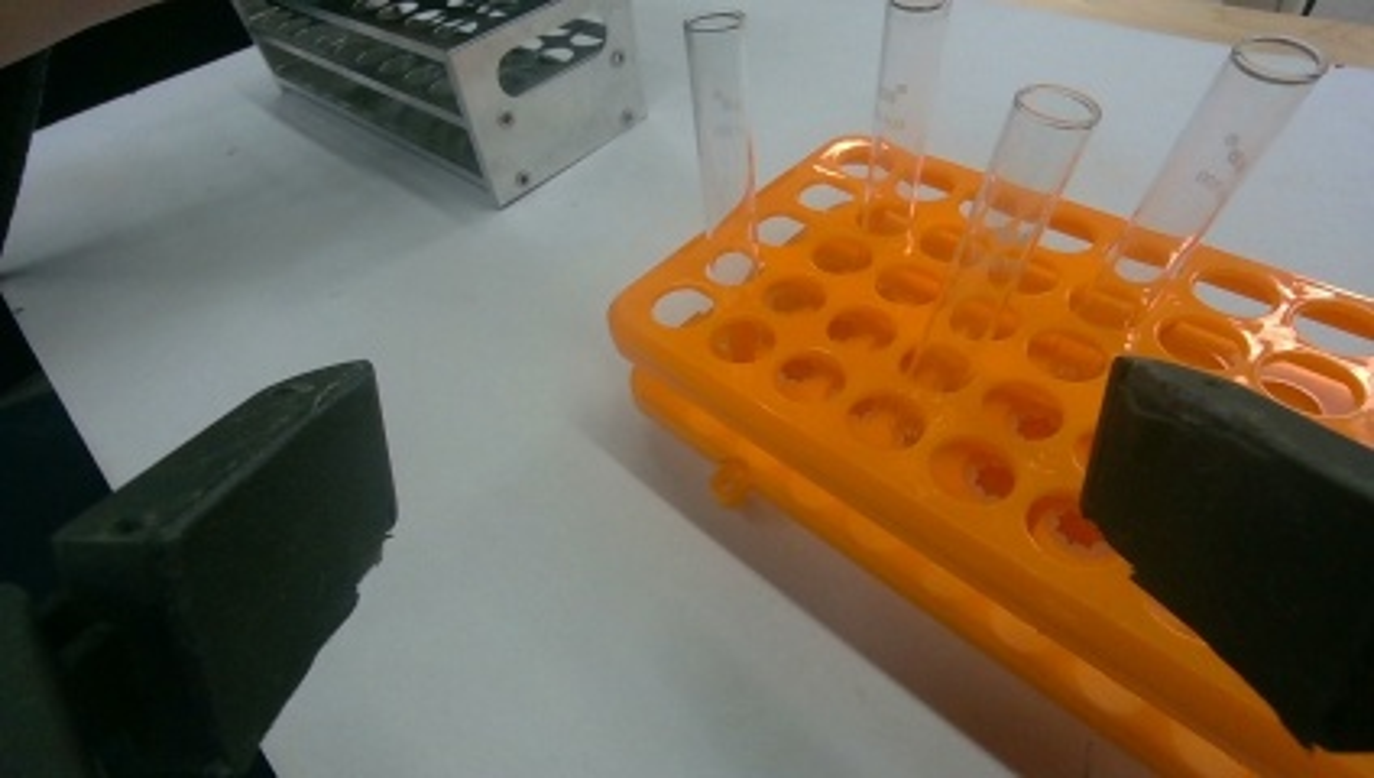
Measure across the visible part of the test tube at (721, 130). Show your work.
True size ≈ 1.4 cm
Edge pixels: (698, 132), (750, 128)
Size in pixels = √((750 − 698)² + (132 − 128)²) = 52 px
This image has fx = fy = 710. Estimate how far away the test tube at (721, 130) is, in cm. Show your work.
Depth = focal length × true size / size in pixels = 710 × 1.4 / 52 = 19.1 cm
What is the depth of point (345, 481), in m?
0.075
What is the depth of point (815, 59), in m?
0.398
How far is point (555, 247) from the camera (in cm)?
30.9
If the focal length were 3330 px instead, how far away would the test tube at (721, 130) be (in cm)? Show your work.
Depth = focal length × true size / size in pixels = 3330 × 1.4 / 52 = 89.7 cm
